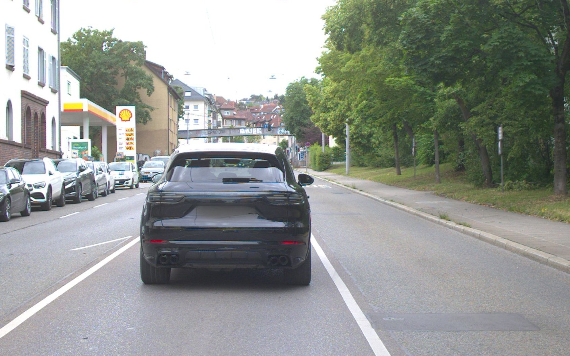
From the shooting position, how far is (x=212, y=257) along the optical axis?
40.7 feet

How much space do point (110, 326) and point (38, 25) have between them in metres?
44.9

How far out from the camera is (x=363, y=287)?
1356 cm

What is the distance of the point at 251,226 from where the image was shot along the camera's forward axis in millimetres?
12281

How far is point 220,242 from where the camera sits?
1229 centimetres

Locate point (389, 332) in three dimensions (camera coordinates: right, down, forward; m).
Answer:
(0.91, 1.35, 10.19)

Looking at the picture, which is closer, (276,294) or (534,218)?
(276,294)

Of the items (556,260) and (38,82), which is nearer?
(556,260)

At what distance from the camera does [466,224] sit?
24.2 m

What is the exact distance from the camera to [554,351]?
30.3 ft

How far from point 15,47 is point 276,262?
37965mm

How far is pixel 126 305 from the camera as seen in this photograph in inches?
462

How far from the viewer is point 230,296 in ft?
41.4

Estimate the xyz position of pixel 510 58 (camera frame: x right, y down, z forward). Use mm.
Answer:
(5303, -2806, 27435)

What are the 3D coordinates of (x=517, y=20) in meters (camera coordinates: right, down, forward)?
(6.11, -4.09, 30.55)

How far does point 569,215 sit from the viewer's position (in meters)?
24.2

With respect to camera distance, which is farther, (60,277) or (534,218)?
(534,218)

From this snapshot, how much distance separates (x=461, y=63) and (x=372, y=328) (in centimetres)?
1918

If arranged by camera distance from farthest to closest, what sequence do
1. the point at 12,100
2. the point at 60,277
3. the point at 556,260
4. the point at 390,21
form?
the point at 12,100
the point at 390,21
the point at 556,260
the point at 60,277

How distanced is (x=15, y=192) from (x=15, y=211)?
48 centimetres

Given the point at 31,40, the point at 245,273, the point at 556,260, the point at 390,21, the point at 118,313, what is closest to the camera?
the point at 118,313

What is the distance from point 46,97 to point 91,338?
46.2 m

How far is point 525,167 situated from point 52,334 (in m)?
30.9
